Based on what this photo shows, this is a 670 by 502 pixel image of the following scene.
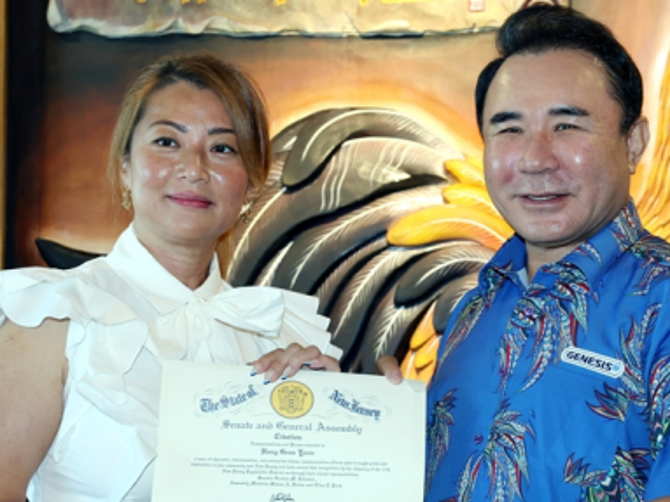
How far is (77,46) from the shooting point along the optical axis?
330cm

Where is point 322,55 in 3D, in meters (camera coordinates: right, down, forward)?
(-0.03, -0.56, 3.22)

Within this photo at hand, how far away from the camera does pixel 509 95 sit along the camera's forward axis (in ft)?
6.37

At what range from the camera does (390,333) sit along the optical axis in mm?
3133

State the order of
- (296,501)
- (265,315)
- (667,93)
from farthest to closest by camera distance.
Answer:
(667,93) > (265,315) > (296,501)

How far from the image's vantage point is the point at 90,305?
192 centimetres

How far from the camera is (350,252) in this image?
3.16 meters

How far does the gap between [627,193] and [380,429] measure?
2.03 ft

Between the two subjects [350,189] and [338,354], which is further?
[350,189]

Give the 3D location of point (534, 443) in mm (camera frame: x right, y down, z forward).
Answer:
(321, 309, 1808)

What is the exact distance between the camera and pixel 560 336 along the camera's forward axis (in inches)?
73.2

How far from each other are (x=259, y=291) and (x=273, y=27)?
1.38m

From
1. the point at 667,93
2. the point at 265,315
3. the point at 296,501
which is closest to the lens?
the point at 296,501

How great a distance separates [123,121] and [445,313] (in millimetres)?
1269

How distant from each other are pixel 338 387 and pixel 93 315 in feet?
1.42

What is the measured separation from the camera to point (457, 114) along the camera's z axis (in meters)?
3.17

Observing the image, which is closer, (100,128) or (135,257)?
(135,257)

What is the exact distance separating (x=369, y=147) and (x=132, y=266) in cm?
125

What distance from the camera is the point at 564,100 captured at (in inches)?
75.0

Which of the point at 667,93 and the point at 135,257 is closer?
the point at 135,257

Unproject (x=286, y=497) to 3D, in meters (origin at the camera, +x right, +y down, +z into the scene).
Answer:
(-0.07, 0.38, 1.74)

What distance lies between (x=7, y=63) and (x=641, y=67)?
1.81 m

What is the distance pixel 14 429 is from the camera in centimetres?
186
